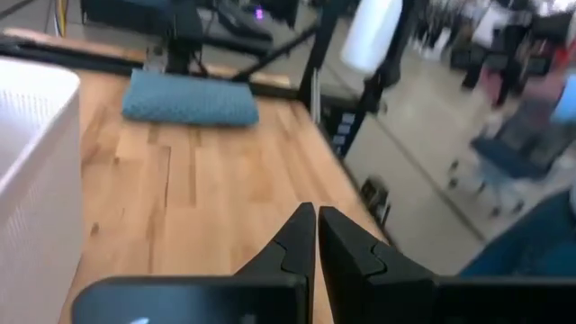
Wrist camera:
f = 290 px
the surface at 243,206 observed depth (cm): 49.4
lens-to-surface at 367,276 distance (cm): 5.8
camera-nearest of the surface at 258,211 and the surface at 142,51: surface at 258,211
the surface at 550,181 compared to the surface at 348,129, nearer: surface at 348,129
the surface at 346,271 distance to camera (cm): 7.0
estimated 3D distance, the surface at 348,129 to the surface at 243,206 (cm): 69.4
